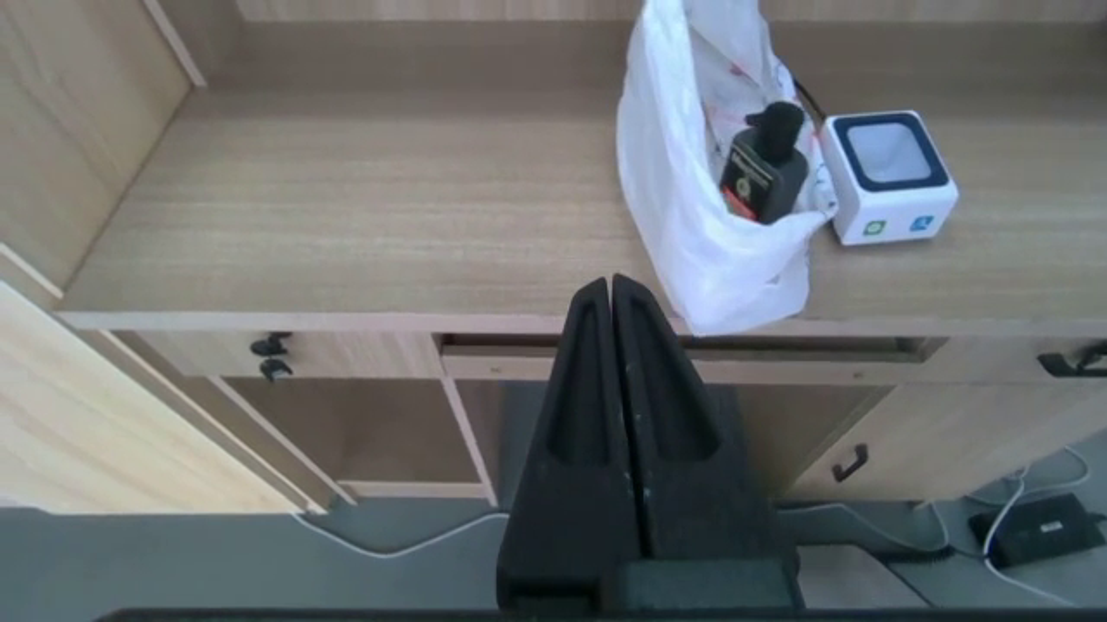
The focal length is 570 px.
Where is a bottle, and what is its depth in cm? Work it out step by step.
Position in the image: (767, 165)
Edge pixels: (730, 149), (806, 172)
Size in pixels = √((806 - 730)² + (172 - 149)²) = 79 px
Real size ≈ 6.5 cm
Depth = focal length · real size / size in pixels = 570 · 6.5 / 79 = 46.9 cm
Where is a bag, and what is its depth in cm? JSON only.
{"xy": [710, 76], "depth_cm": 61.1}
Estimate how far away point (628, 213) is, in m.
0.567
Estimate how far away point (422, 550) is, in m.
1.090
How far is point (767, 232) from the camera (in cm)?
39.9
